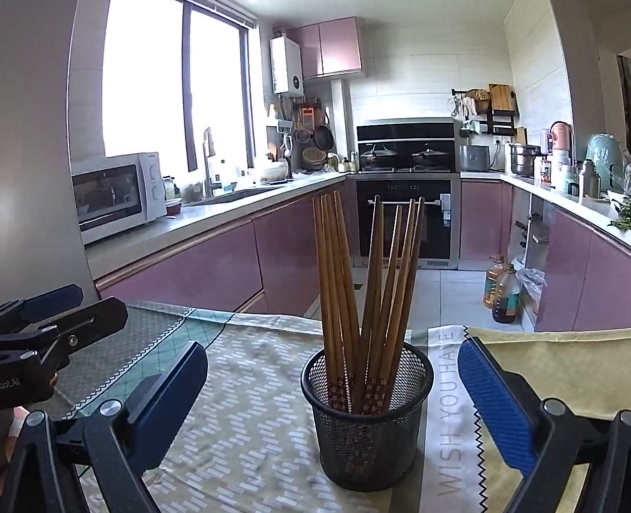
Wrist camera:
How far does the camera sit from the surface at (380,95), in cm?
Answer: 264.3 cm
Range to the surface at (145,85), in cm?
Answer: 135.1 cm
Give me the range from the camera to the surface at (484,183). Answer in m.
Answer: 2.063 m
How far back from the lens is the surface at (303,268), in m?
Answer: 1.771 m
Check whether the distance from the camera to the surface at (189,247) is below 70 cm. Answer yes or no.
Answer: no
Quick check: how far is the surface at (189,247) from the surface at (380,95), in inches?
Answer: 98.9 in
